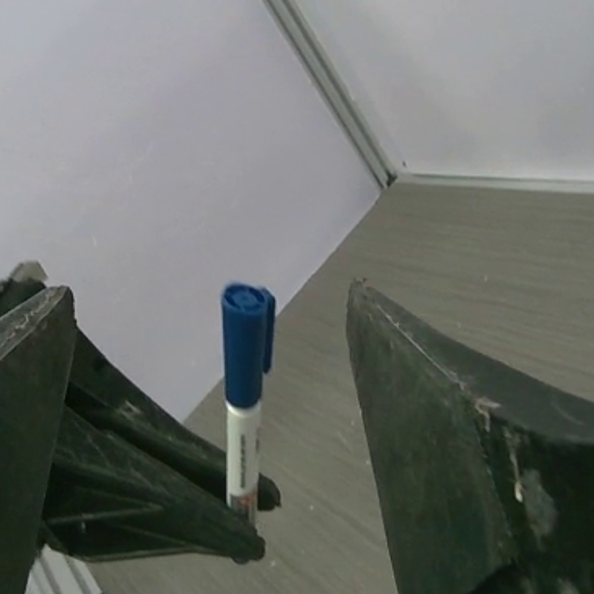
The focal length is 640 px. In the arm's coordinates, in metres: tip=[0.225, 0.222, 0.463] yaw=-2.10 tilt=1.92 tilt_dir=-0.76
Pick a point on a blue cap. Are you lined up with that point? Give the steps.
Blue cap: at (249, 308)
Spot straight below the gripper: below the picture
Error right in the picture ≈ 0.005 m
Error up in the picture ≈ 0.007 m
Picture right, in the arm's axes = (cos(yaw), sin(yaw)) = (cos(-2.10), sin(-2.10)) = (-0.505, -0.863)
Picture up, in the arm's axes = (-sin(yaw), cos(yaw)) = (0.863, -0.505)
Move = error right × picture right + error up × picture up = 0.005 × (-0.505, -0.863) + 0.007 × (0.863, -0.505) = (0.004, -0.008) m
New position = tip + move = (0.225, 0.222) + (0.004, -0.008) = (0.229, 0.214) m
Distance to move = √(0.004² + (-0.008)²) = 0.009 m
Lined up (within 0.02 m)? 0.009 < 0.02, so yes
